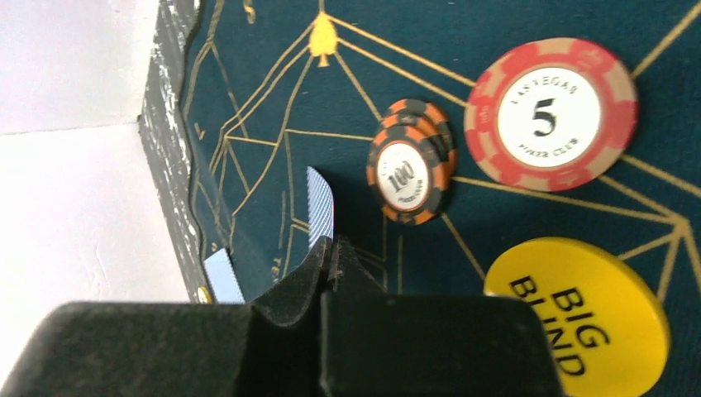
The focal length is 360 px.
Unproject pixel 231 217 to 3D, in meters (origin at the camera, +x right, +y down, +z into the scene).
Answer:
(-0.110, 0.014, 0.327)

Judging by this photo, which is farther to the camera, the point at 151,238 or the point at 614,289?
the point at 151,238

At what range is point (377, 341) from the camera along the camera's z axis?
31 mm

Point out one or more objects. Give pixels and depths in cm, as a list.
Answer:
- yellow big-blind button (579, 318): 10.3 cm

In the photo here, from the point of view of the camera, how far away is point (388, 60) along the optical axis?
0.15 m

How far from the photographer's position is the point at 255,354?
0.04 meters

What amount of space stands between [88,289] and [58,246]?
0.277ft

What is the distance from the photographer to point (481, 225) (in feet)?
0.42

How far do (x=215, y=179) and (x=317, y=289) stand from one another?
0.28 m

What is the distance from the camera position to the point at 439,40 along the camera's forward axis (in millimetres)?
125

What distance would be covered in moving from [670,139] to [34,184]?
78.1 centimetres

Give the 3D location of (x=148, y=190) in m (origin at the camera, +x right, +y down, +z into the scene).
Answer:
(-0.383, -0.022, 0.673)

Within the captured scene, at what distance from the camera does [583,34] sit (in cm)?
9.2

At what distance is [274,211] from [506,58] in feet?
0.62

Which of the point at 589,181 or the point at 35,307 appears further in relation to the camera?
the point at 35,307

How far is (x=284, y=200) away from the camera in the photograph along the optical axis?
24.2 centimetres

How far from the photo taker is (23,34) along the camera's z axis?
413 millimetres

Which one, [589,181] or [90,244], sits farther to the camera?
[90,244]
